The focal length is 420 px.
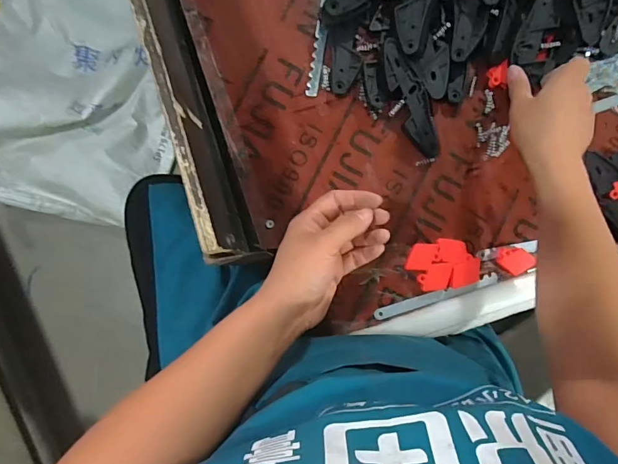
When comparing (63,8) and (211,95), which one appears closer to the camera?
(211,95)

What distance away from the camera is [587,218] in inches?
13.42

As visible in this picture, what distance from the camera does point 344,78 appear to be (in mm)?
471

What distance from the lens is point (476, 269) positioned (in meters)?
0.440

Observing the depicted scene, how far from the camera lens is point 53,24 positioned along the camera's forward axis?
45.41 inches

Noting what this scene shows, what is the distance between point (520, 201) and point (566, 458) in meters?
0.325

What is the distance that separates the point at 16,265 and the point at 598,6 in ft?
4.423

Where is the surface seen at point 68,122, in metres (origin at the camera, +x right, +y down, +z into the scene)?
(-0.564, -0.255, 1.108)

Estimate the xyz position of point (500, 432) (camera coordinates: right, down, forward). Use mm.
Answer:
(104, 108, 205)

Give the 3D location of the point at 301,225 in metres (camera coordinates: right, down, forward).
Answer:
(-0.004, -0.005, 0.360)

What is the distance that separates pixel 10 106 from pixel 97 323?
0.579m

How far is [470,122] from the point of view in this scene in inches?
18.69

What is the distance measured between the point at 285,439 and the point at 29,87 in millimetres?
1196

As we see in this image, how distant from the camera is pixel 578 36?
446 mm

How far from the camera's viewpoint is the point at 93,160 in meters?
1.139

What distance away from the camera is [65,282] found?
123.6 cm

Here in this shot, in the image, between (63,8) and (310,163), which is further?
(63,8)

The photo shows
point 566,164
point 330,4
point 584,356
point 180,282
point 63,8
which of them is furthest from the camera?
point 63,8

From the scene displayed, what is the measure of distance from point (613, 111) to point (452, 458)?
48.0cm

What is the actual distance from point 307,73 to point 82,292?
1.059m

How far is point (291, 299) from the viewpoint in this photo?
0.326 metres

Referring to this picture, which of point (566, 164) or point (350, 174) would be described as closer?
point (566, 164)

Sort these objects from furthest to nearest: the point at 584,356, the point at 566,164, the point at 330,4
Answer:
1. the point at 330,4
2. the point at 566,164
3. the point at 584,356
